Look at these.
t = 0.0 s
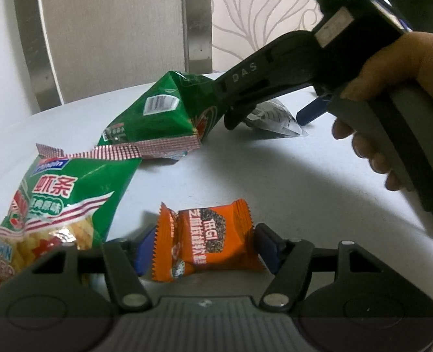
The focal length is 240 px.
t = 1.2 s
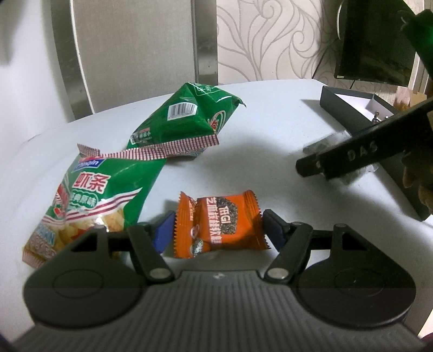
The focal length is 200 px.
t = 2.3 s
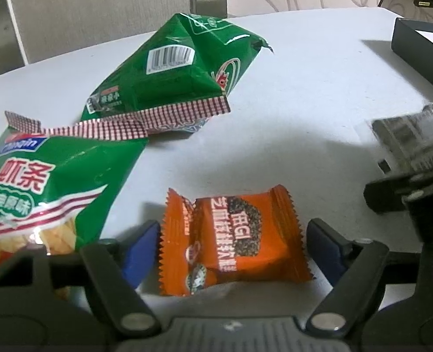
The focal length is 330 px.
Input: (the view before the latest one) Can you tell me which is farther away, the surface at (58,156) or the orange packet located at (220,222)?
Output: It would be the surface at (58,156).
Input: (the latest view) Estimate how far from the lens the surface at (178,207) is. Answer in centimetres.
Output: Looks like 15.1 centimetres.
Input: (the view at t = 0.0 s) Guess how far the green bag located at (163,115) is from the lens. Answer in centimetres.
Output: 17.6 centimetres.
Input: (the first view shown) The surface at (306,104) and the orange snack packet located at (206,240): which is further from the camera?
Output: The surface at (306,104) is further away.
